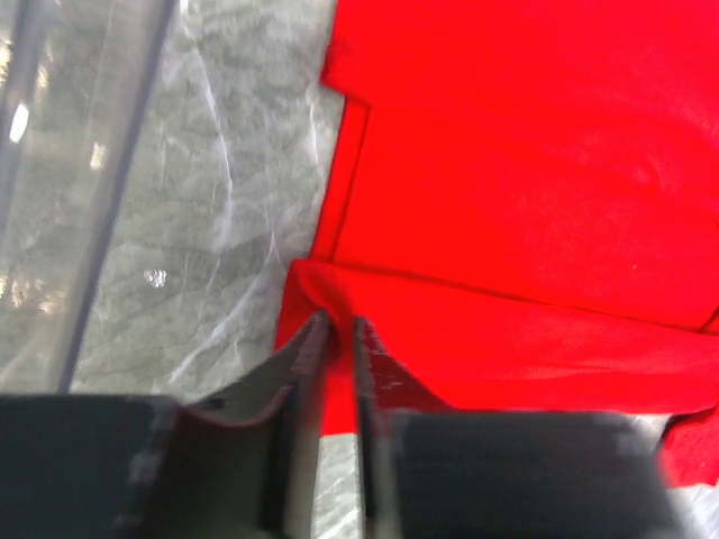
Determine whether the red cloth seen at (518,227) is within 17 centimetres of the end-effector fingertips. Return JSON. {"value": true}
